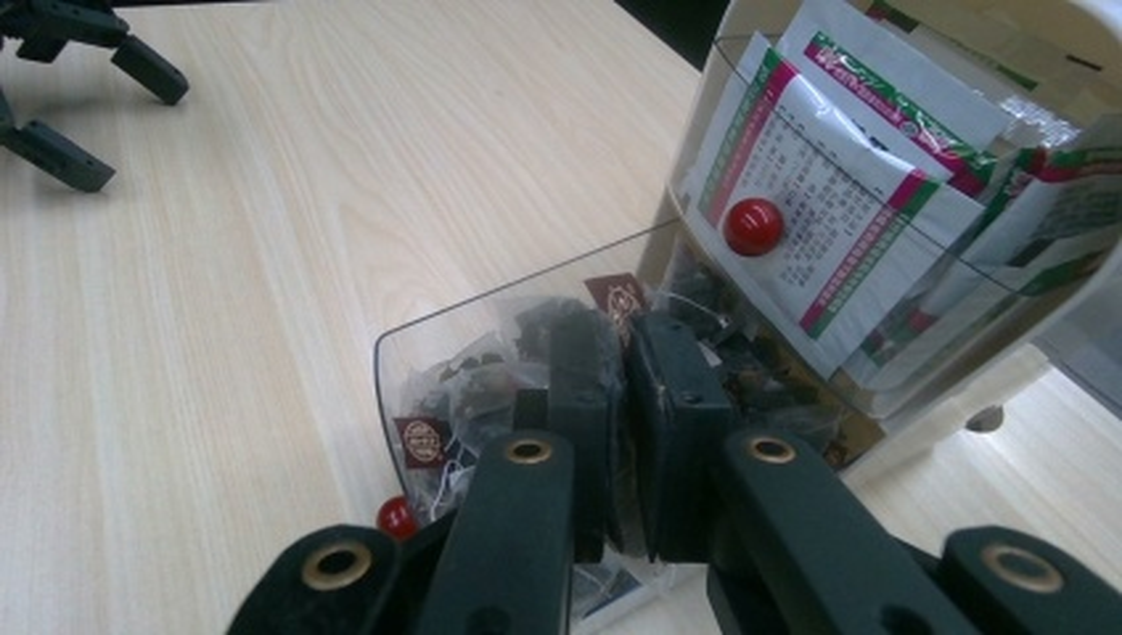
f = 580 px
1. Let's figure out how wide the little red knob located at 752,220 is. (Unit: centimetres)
1.6 cm
